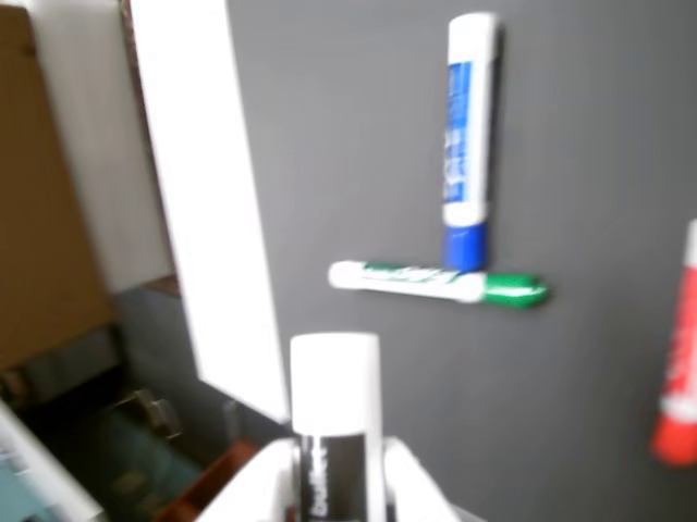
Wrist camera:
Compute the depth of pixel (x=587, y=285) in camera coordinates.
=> 18.9 centimetres.
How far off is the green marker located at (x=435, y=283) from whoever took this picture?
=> 22.6 centimetres.
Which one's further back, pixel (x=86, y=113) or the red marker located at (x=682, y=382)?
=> Pixel (x=86, y=113).
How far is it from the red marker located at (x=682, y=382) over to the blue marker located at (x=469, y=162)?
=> 13.4 centimetres.
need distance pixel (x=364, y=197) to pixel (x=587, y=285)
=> 13.7 centimetres.
